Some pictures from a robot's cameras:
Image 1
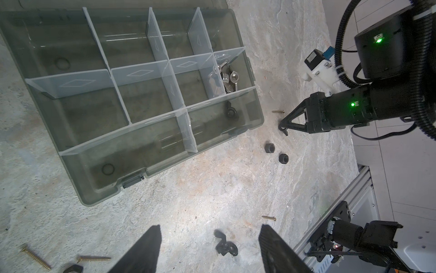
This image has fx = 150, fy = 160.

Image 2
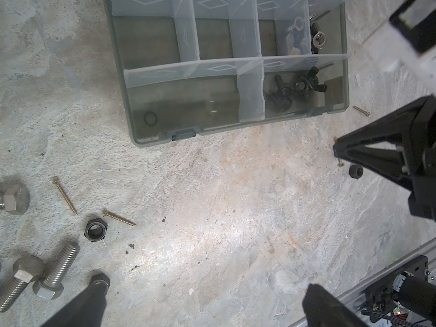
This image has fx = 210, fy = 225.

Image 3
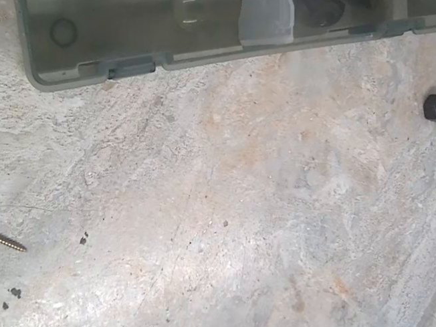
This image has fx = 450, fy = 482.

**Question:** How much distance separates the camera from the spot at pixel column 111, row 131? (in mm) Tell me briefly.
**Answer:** About 270 mm from the camera.

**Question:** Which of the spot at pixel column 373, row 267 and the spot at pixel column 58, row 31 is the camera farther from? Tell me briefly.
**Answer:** I'd go with the spot at pixel column 373, row 267.

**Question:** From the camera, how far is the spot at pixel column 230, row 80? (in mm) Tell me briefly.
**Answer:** I'd estimate 307 mm.

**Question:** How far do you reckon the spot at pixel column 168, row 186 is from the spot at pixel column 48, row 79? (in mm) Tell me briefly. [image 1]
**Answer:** I'd say 190 mm.

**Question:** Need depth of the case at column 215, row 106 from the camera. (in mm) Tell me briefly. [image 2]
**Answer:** About 283 mm.

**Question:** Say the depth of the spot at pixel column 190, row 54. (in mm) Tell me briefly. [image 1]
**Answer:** Estimated at 280 mm.

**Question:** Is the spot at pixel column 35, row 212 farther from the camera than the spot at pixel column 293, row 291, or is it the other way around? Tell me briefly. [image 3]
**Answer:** The spot at pixel column 293, row 291, I'd say.

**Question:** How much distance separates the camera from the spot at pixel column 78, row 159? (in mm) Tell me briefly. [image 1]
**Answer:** About 199 mm.

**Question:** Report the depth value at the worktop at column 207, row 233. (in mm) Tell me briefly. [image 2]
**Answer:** 290 mm from the camera.

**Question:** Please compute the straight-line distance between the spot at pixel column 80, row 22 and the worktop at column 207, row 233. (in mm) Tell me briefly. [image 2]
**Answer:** Around 269 mm, point to point.

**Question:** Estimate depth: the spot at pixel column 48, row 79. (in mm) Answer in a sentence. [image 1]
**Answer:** The spot at pixel column 48, row 79 sits about 156 mm away.

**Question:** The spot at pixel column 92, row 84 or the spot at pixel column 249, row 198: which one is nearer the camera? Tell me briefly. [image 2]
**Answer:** The spot at pixel column 92, row 84, I think.

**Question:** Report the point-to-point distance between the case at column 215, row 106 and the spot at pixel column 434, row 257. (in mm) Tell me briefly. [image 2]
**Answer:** Roughly 641 mm.

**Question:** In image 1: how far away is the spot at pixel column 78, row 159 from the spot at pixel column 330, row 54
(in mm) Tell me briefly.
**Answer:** Close to 428 mm.

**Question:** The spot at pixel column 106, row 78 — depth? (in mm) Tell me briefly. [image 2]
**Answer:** About 228 mm from the camera.

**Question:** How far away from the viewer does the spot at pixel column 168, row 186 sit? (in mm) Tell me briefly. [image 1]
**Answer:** I'd estimate 258 mm.

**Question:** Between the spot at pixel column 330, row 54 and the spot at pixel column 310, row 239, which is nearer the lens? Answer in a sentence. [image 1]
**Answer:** The nearer one is the spot at pixel column 330, row 54.

